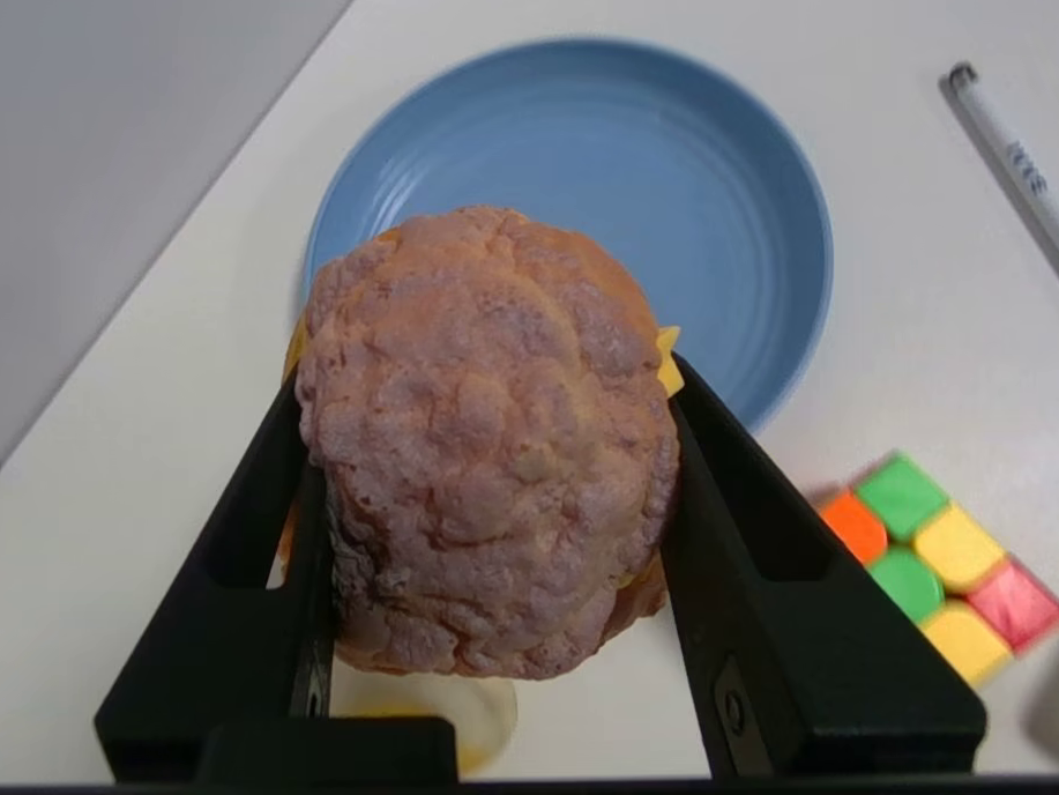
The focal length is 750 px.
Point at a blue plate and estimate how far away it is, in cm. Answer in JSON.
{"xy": [590, 132], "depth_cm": 31.8}
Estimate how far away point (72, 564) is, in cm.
32.9
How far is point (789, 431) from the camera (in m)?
0.27
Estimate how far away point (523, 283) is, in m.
0.10
